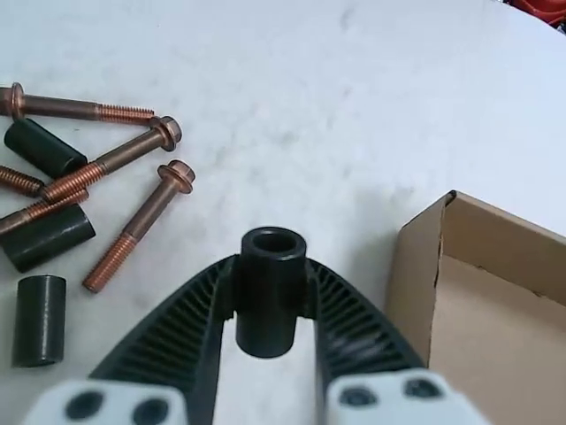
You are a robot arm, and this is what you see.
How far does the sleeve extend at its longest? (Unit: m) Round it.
about 0.04 metres
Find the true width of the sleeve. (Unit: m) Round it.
about 0.02 metres
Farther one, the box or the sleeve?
the box
